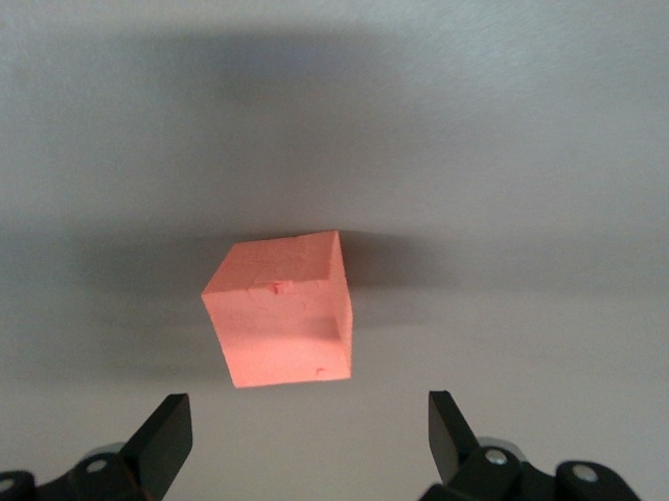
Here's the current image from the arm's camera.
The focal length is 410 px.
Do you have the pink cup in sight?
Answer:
No
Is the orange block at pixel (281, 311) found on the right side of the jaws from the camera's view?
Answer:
No
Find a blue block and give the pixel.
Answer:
No blue block in this image
